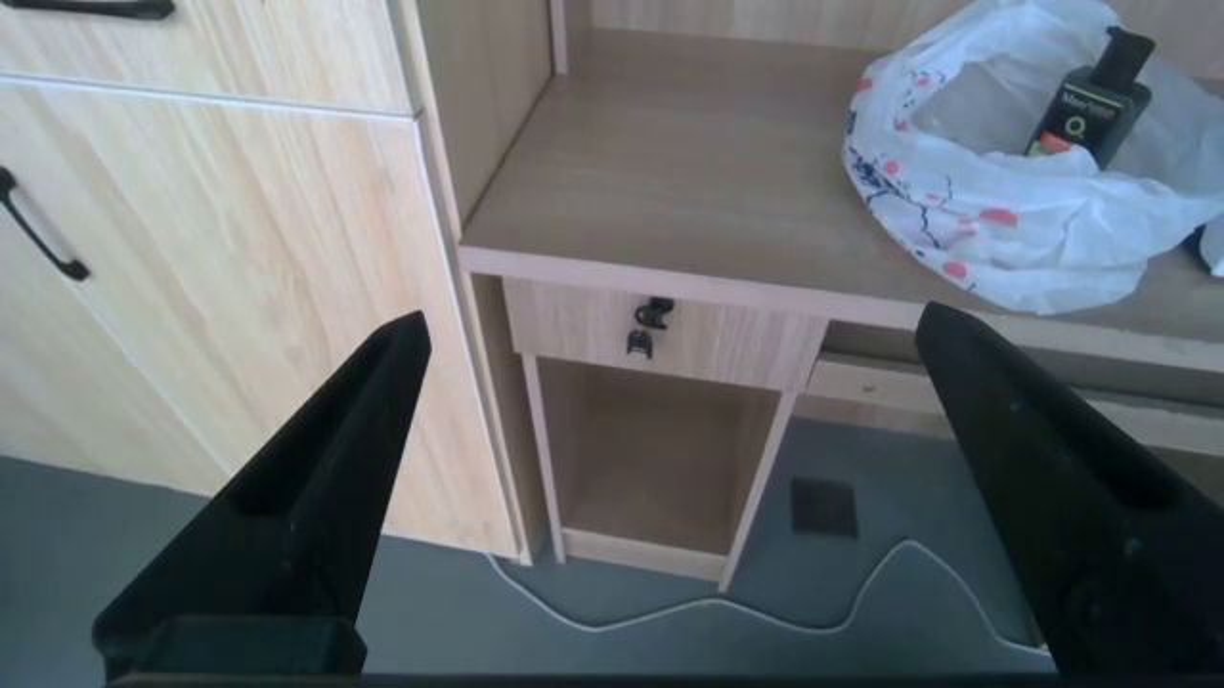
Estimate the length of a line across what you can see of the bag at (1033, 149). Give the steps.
Real size ≈ 27.0 cm
Endpoints: (909, 46), (1157, 253)
Size in pixels = √((1157 − 909)² + (253 − 46)²) = 323 px
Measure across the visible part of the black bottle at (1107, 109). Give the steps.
Real size ≈ 6.7 cm
Endpoints: (1063, 80), (1132, 125)
Size in pixels = √((1132 − 1063)² + (125 − 80)²) = 82 px
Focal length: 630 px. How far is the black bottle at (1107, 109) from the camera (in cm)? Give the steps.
Depth = focal length × real size / size in pixels = 630 × 6.7 / 82 = 51.5 cm
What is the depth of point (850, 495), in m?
1.136
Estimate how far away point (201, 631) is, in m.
0.066
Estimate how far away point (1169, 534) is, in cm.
7.5
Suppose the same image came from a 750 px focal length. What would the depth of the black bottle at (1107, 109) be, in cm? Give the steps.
Depth = focal length × real size / size in pixels = 750 × 6.7 / 82 = 61.3 cm
